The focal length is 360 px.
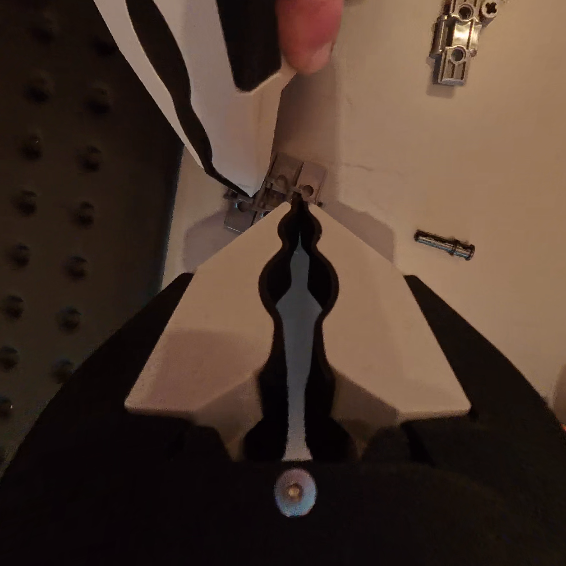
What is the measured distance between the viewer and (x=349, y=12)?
0.454 feet

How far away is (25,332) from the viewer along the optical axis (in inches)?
6.14

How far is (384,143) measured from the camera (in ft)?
0.489

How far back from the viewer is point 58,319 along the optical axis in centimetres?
15.4

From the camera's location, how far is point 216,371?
73mm

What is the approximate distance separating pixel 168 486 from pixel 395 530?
3.0 centimetres

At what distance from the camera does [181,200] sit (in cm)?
16.1

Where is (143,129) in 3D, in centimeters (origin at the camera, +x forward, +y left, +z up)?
(13.8, 5.4, 6.1)

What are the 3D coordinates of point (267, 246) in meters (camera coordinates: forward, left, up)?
(0.105, 0.004, 0.012)

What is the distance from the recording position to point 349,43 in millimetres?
141

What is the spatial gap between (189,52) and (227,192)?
7.4 cm

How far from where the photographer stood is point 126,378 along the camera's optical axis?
7.3cm

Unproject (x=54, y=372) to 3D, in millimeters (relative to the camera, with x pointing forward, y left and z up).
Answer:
(158, 93, -34)

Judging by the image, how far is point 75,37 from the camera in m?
0.129

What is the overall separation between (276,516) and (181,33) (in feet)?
0.321
